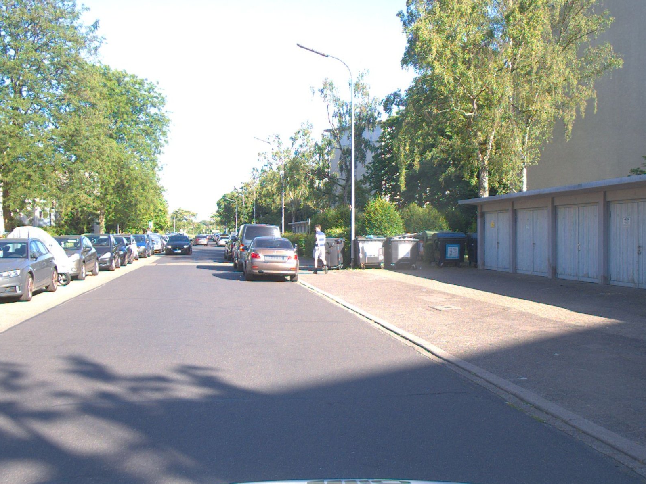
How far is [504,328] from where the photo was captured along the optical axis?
10.7m

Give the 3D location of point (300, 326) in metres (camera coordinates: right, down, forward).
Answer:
(-0.39, 1.39, 11.31)

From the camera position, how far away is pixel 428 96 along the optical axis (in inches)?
1202

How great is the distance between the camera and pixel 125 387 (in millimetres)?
6599

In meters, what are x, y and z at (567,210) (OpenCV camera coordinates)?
(7.55, -0.92, 20.10)

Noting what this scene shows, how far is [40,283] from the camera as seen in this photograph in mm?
16080

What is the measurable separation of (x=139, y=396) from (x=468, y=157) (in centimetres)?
2961

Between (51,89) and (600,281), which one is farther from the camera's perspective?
(51,89)

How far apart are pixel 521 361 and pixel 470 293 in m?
8.53

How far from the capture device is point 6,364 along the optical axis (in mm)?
7895

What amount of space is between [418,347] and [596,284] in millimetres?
11068

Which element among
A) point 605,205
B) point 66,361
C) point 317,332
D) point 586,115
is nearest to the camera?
point 66,361

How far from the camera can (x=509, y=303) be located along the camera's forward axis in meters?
14.3

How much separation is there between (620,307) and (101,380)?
11.0 m

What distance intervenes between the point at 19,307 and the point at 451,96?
19.9 metres

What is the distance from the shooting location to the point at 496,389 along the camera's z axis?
6.92 metres

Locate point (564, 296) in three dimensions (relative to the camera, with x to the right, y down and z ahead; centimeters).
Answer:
(590, 127, 1591)

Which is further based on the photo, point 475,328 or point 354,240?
point 354,240

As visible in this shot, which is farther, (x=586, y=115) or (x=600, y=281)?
(x=586, y=115)

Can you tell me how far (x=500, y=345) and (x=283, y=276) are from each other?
13.8 meters

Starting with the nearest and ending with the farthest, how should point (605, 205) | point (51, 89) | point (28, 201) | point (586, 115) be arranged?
point (605, 205) → point (586, 115) → point (28, 201) → point (51, 89)

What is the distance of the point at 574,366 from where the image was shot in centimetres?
779

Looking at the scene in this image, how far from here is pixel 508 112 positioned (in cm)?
3470
